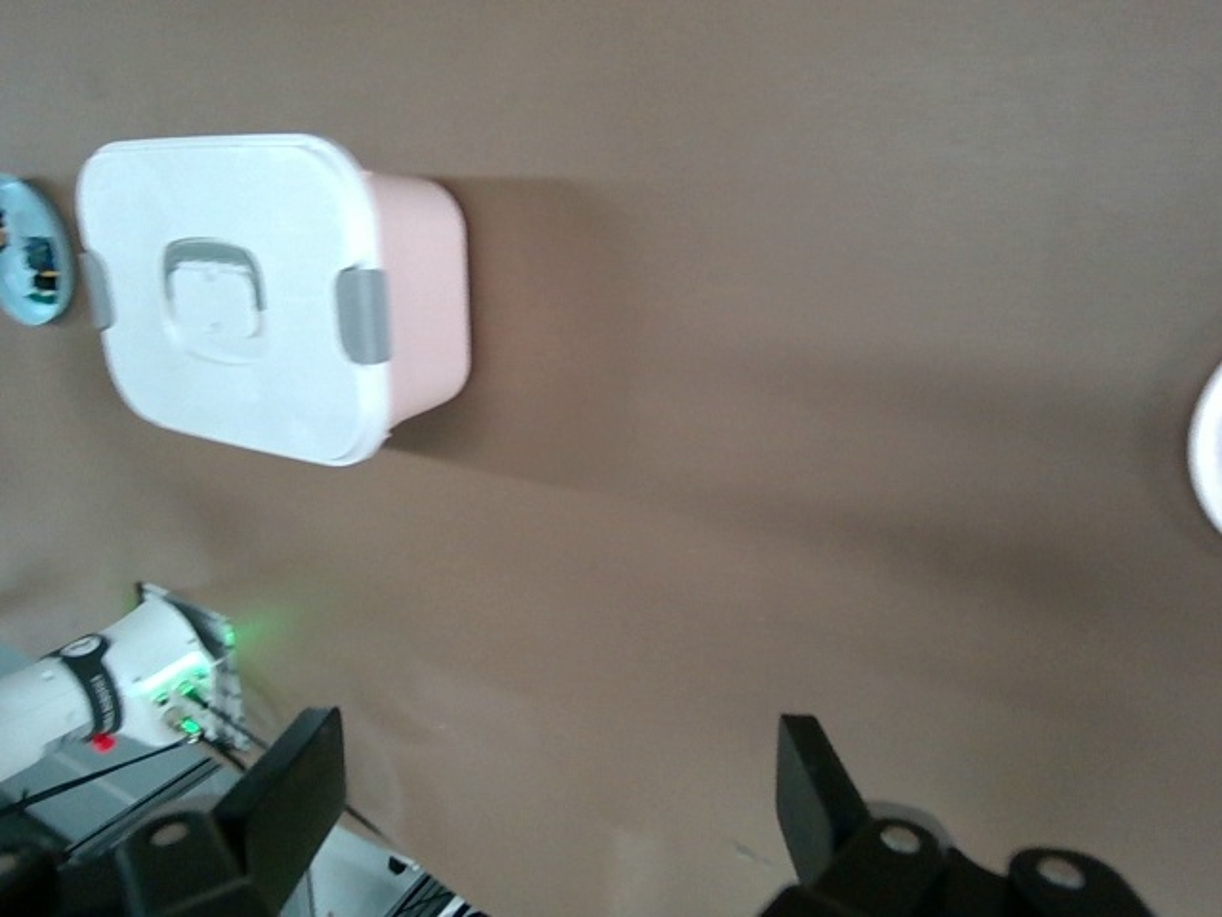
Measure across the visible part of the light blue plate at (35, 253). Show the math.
Real size ≈ 16.9 cm
Edges: (37, 191), (37, 323)
Size in the image = 323 − 191 = 132 px
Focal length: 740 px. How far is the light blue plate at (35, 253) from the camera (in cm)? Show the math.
Distance from the camera = focal length × real size ÷ size in the image = 740 × 16.9 ÷ 132 = 94.7 cm
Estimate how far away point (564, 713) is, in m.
0.734
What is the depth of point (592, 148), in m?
0.564
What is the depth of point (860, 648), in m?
0.572
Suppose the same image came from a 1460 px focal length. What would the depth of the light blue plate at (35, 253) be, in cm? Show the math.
Distance from the camera = focal length × real size ÷ size in the image = 1460 × 16.9 ÷ 132 = 186.9 cm
